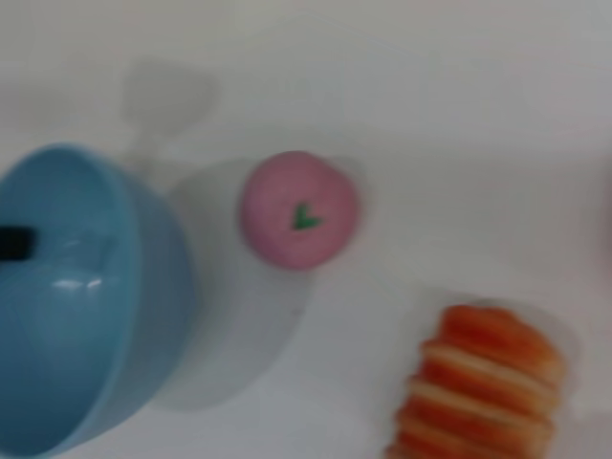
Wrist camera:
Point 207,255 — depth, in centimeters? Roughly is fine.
Close to 37 centimeters.
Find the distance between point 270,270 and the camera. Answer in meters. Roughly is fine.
Approximately 0.35 meters.
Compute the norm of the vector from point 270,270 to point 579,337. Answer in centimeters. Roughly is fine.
It comes to 17 centimeters.
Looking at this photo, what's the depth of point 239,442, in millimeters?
Point 239,442 sits about 321 millimeters away.
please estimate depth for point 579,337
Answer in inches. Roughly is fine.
Depth: 11 inches.
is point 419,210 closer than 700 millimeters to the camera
yes
